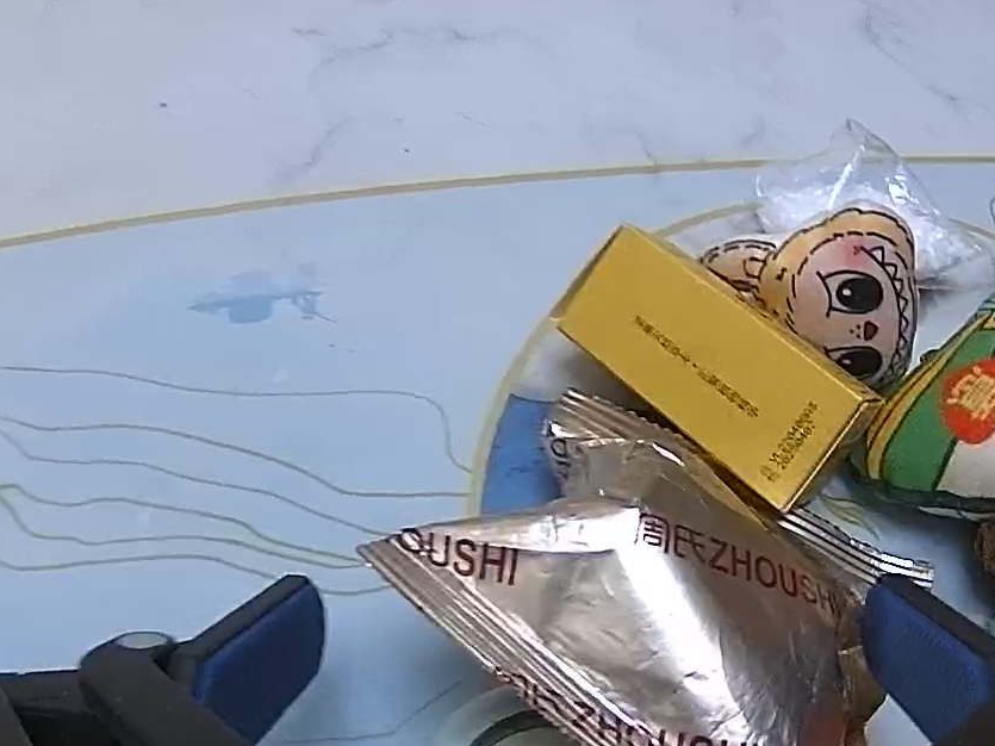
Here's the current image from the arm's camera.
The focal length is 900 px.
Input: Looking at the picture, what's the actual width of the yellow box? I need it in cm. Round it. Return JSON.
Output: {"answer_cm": 3}
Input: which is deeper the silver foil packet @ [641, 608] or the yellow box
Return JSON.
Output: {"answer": "yellow box"}
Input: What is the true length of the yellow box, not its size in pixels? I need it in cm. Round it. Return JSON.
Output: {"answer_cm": 7}
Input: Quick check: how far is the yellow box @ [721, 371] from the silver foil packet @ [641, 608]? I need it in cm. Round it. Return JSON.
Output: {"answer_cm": 7}
